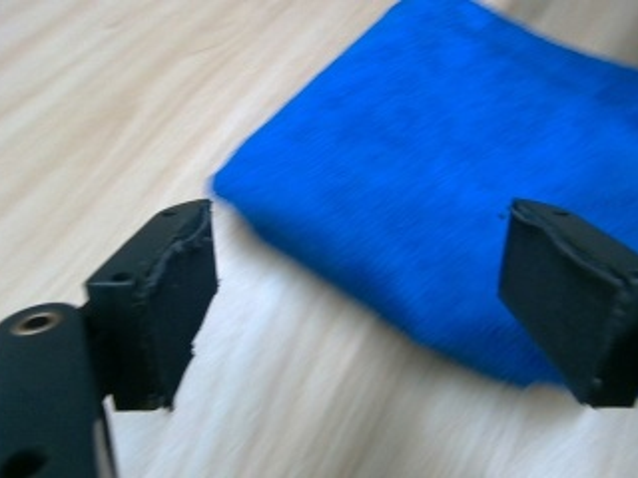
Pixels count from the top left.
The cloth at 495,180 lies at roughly 17.9 centimeters from the camera.
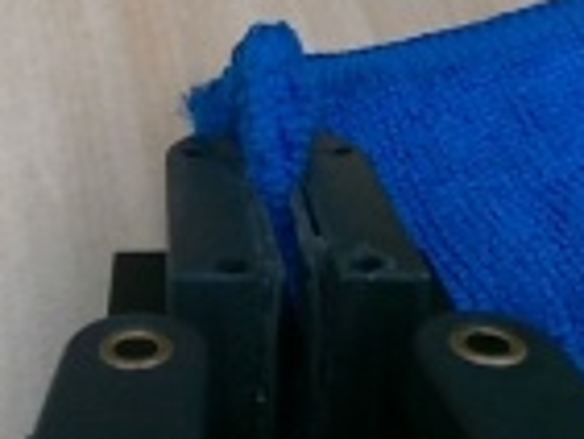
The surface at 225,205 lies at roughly 8.7 centimeters from the camera.
